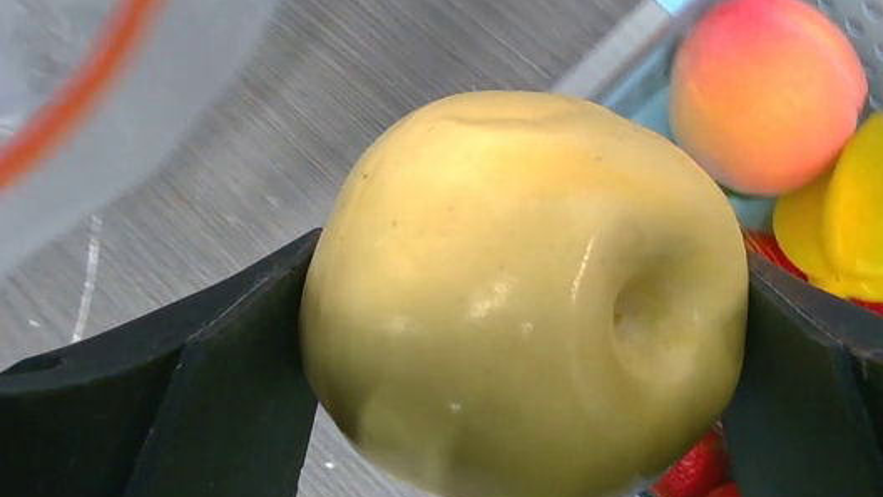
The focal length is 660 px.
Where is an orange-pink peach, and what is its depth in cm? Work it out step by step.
Location: (766, 92)
Opposite edges: (696, 23), (832, 159)
Apparent size = √((832 - 696)² + (159 - 23)²) = 192 px
True size ≈ 7.2 cm
Distance from the camera = focal length × true size / apparent size = 660 × 7.2 / 192 = 24.8 cm
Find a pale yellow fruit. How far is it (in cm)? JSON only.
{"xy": [525, 305], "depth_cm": 9.2}
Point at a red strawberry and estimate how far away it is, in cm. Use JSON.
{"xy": [699, 469], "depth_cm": 24.9}
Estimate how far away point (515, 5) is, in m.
0.334
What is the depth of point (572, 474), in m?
0.094
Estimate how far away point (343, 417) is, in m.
0.102
